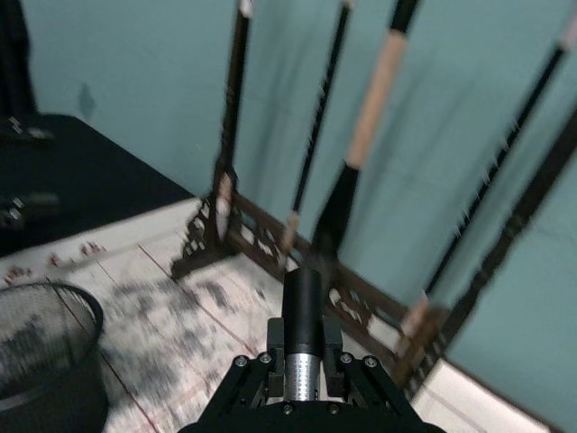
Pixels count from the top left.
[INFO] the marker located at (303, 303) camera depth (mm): 164
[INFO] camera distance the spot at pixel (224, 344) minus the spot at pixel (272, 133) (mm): -106
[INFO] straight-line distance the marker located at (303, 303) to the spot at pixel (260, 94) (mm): 335
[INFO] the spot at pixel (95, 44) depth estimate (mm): 624
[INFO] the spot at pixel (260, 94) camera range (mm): 437
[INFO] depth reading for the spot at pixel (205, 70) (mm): 481
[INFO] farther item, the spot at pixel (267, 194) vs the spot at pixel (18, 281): spot at pixel (267, 194)
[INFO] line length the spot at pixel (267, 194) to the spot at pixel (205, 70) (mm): 189
